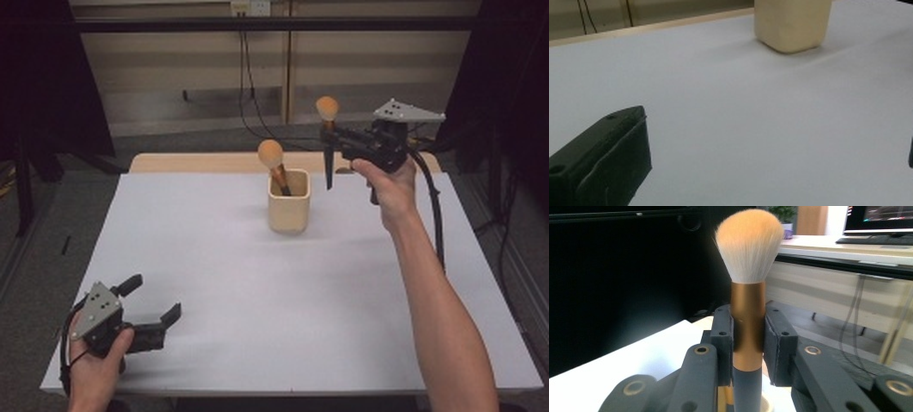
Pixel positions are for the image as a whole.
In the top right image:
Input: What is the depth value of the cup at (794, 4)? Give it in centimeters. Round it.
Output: 32 centimeters
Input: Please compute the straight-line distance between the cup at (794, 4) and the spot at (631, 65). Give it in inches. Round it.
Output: 8 inches
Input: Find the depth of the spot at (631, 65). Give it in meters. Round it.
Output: 0.34 meters
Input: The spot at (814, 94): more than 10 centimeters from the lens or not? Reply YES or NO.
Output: YES
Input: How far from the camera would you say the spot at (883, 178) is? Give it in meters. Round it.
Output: 0.19 meters
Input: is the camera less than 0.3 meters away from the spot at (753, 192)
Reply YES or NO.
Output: YES
